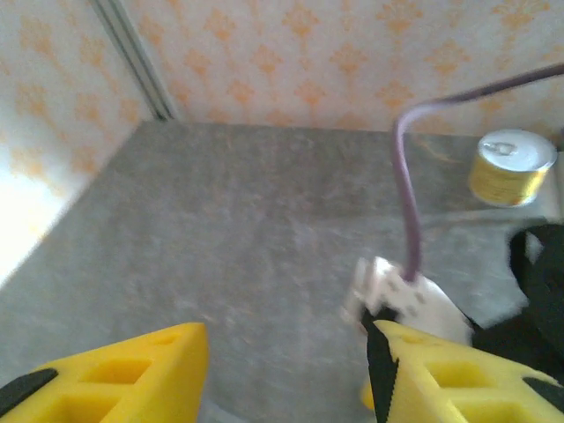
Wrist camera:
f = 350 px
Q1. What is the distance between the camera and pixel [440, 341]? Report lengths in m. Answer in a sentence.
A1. Along the camera's viewing axis, pixel [440, 341] is 0.076 meters out.

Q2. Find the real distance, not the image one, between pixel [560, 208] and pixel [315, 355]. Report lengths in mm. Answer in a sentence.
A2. Pixel [560, 208] and pixel [315, 355] are 346 millimeters apart.

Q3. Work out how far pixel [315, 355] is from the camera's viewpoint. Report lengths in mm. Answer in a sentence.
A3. Along the camera's viewing axis, pixel [315, 355] is 363 millimeters out.

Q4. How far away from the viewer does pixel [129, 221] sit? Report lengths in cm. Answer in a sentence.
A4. The camera sees pixel [129, 221] at a depth of 54.6 centimeters.

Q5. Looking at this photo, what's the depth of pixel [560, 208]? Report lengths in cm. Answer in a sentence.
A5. The range from the camera to pixel [560, 208] is 41.9 centimeters.

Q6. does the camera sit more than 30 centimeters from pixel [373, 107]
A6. yes

